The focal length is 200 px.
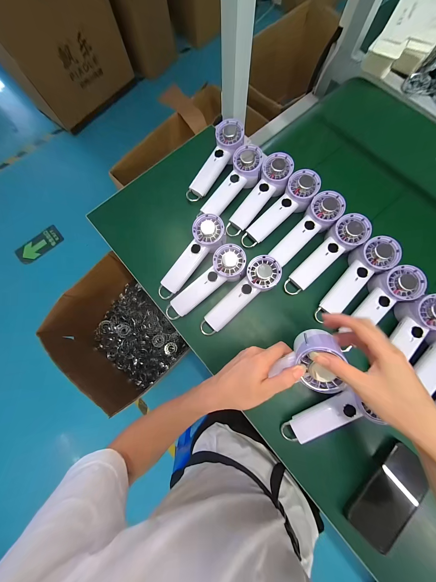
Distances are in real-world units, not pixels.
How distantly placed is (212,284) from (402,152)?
952mm

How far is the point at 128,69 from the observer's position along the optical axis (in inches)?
65.16

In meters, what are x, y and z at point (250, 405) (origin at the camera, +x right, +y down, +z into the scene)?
(0.044, 0.152, 0.264)

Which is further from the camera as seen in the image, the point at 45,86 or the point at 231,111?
the point at 45,86

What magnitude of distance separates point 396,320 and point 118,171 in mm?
1201

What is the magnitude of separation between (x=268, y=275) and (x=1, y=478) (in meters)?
2.044

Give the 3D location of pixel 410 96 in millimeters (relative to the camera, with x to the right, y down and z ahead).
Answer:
(530, -533, 544)

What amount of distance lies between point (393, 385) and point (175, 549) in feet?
0.889

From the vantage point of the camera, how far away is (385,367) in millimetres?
216

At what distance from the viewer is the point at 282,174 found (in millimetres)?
419

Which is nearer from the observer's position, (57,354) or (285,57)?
(57,354)

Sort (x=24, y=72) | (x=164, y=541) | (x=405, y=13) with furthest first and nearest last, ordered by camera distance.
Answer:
(x=24, y=72) > (x=405, y=13) > (x=164, y=541)

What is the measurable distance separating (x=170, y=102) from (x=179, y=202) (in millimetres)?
765

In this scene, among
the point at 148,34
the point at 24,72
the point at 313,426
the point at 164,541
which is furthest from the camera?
the point at 148,34

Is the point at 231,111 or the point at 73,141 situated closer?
the point at 231,111

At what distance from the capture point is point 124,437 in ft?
1.057

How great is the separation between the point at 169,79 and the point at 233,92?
2170mm

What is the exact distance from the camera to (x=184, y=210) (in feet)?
1.918

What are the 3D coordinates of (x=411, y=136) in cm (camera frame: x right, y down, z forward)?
(69.7, -55.7, 71.4)

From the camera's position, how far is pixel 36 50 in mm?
1226

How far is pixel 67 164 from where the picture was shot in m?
1.670

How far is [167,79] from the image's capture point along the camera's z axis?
182.6 cm

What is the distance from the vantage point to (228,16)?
32.3cm
